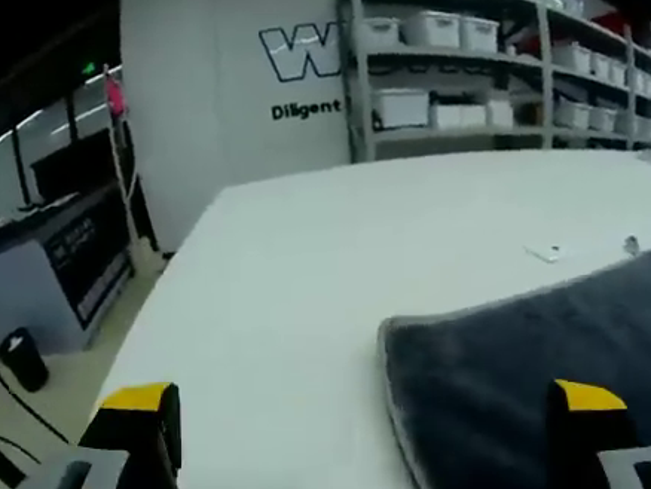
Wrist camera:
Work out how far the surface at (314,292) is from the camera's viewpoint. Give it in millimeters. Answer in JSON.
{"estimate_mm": 299}
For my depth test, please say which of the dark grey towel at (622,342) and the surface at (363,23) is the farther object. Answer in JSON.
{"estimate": "surface at (363,23)"}
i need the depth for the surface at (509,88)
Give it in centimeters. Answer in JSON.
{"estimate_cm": 234.6}
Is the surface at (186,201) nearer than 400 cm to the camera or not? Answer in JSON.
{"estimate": true}
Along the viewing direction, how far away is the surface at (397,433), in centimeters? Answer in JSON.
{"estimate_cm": 14.8}
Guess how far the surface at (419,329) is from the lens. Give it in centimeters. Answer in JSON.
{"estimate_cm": 21.8}
